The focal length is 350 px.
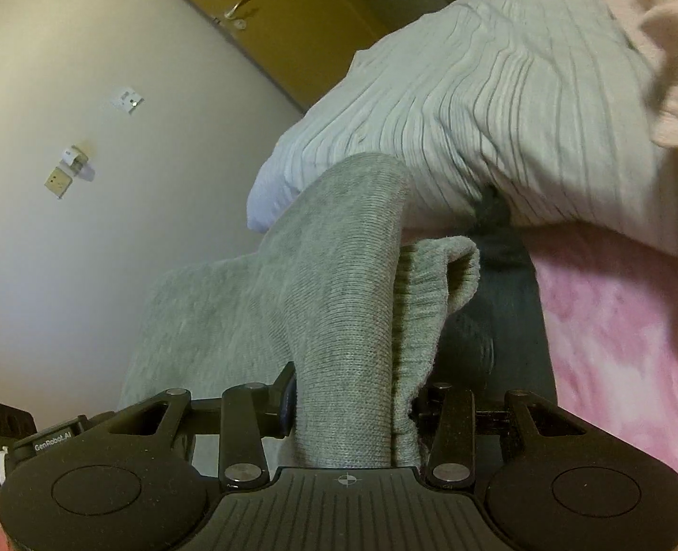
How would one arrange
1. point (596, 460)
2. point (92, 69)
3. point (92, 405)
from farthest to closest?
point (92, 405), point (92, 69), point (596, 460)

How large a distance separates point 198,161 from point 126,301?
23.56 inches

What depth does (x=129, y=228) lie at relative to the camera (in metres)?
1.105

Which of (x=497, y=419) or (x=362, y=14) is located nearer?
(x=497, y=419)

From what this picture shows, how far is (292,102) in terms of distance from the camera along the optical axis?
1394 mm

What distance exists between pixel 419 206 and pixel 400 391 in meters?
0.269

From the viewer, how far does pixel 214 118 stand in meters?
1.218

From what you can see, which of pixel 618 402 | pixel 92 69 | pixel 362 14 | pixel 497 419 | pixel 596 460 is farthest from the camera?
pixel 362 14

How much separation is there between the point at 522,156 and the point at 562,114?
0.160 feet

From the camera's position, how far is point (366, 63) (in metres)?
0.544

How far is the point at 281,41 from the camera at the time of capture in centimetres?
120.2

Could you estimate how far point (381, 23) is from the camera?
1479mm

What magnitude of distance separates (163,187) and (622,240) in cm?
132.6

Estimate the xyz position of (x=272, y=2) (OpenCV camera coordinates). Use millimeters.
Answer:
(-282, -1151, 1127)

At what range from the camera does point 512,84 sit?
24.2 cm

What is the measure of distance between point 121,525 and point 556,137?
29.2 centimetres

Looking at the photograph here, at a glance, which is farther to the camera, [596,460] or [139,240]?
[139,240]

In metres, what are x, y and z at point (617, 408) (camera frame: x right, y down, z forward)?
(0.209, 0.100, 0.185)

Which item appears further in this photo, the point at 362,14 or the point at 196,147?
the point at 362,14

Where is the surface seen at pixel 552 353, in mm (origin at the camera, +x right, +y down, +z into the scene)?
(178, 65, 248)

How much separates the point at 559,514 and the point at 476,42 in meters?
0.443

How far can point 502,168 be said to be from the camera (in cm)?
24.8

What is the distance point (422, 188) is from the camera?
0.318 metres
